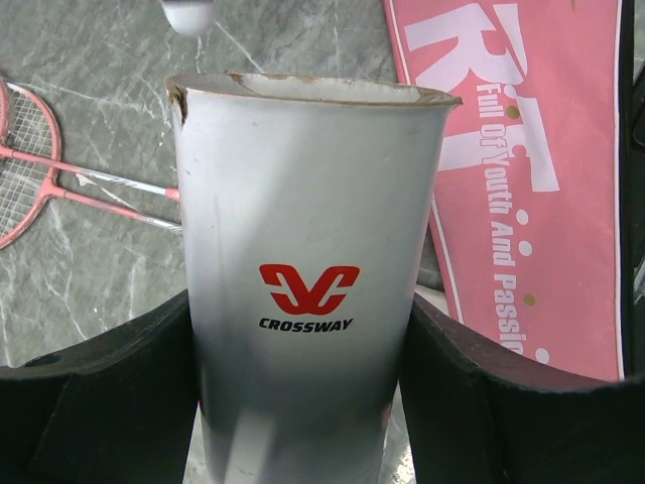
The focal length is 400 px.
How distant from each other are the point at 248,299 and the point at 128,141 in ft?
1.261

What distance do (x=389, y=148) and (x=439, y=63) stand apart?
0.305m

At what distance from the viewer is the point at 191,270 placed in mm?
94

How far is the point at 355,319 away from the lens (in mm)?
89

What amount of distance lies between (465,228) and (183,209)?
0.249 meters

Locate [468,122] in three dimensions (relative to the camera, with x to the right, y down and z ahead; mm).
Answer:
(118, -98, 316)

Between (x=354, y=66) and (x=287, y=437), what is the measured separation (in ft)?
1.170

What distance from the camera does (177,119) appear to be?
7.8 cm

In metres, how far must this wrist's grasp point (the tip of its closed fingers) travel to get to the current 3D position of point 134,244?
0.288

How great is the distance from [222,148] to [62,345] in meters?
0.390

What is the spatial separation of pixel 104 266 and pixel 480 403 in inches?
15.45

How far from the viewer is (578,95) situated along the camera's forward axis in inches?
12.73

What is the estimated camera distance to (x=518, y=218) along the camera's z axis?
0.297 metres

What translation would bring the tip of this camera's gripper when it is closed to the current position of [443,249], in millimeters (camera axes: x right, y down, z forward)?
(98, -14, 146)

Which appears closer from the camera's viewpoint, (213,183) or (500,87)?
(213,183)

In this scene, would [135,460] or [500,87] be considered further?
[500,87]

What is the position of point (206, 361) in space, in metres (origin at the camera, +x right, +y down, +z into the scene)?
(-0.030, 0.031, 0.103)

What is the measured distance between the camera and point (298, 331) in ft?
0.284

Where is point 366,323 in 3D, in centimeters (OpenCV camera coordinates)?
(1.0, 1.8, 9.1)

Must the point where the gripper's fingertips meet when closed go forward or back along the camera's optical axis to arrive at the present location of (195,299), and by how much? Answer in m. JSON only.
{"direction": "back", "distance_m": 0.051}

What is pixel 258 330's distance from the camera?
0.087 m

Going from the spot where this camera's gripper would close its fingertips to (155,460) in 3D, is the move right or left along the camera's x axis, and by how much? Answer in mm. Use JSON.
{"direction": "left", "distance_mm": 33}

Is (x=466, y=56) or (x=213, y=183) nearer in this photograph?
(x=213, y=183)

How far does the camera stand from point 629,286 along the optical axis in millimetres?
289

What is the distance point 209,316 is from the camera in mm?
93

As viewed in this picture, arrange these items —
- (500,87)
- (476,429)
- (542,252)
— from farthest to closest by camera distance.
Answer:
(500,87) > (542,252) > (476,429)

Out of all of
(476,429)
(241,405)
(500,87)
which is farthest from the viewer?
(500,87)
